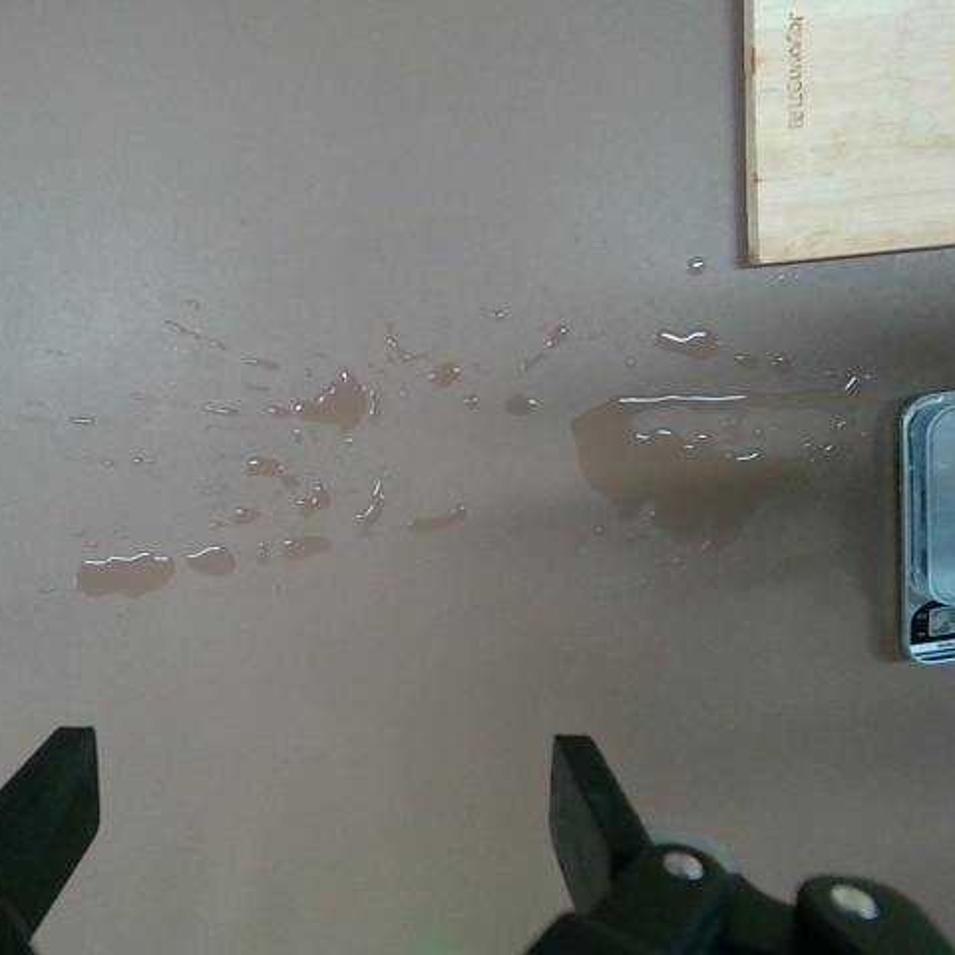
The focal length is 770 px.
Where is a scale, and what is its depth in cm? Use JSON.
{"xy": [954, 428], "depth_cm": 52.0}
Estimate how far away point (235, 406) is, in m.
0.54
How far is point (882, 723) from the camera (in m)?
0.60
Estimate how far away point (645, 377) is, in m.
0.55
